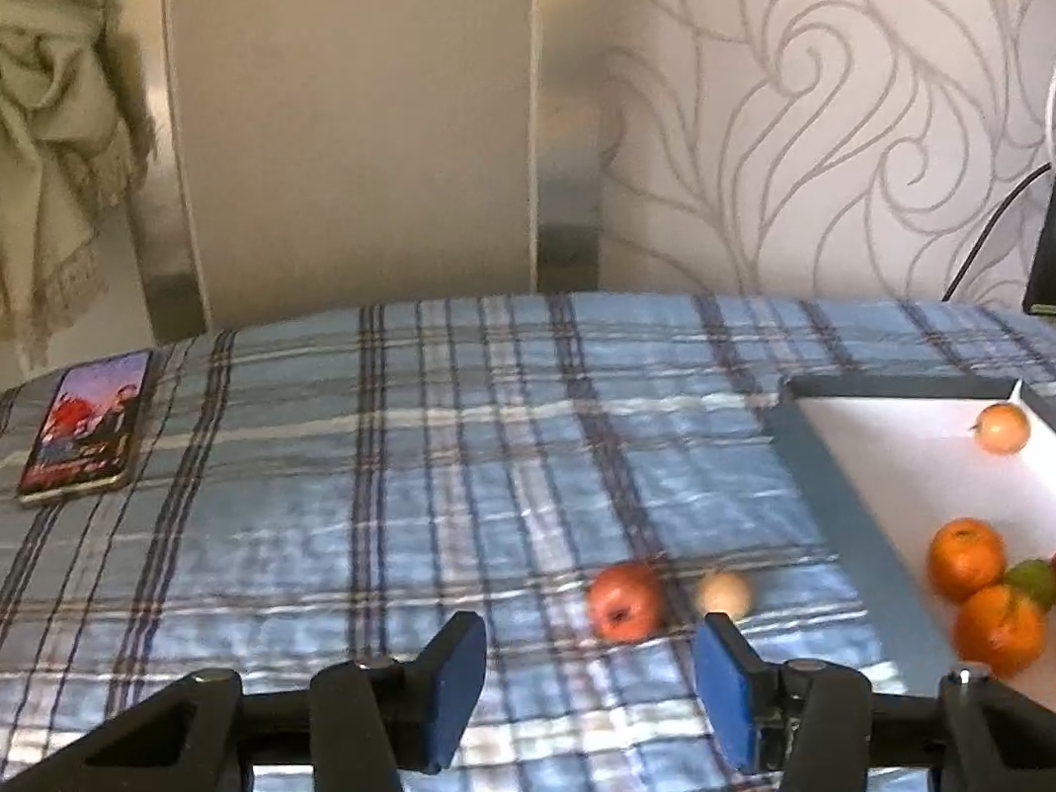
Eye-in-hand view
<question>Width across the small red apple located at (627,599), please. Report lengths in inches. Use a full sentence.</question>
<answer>The physical width of the small red apple located at (627,599) comes out to 1.2 in.</answer>
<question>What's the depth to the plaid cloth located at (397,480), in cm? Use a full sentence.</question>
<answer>The distance from the camera to the plaid cloth located at (397,480) is 36.7 cm.</answer>
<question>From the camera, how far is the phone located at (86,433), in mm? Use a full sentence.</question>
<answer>The phone located at (86,433) is at a depth of 380 mm.</answer>
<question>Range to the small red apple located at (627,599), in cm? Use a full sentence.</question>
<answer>The small red apple located at (627,599) has a depth from the camera of 27.7 cm.</answer>
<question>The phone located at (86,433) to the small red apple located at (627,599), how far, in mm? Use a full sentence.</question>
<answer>The distance separating the phone located at (86,433) and the small red apple located at (627,599) is roughly 349 mm.</answer>
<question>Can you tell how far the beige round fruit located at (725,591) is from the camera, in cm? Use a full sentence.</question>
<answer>The beige round fruit located at (725,591) lies at roughly 29.0 cm from the camera.</answer>
